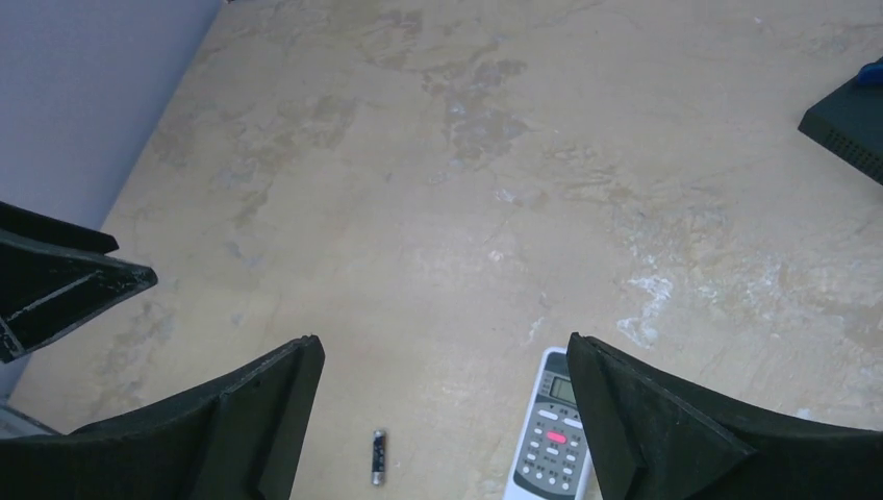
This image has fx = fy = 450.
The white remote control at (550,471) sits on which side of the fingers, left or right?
Right

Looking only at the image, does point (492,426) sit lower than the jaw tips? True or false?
True

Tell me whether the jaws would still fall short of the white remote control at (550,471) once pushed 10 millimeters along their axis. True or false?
True

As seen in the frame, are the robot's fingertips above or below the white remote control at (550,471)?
Above

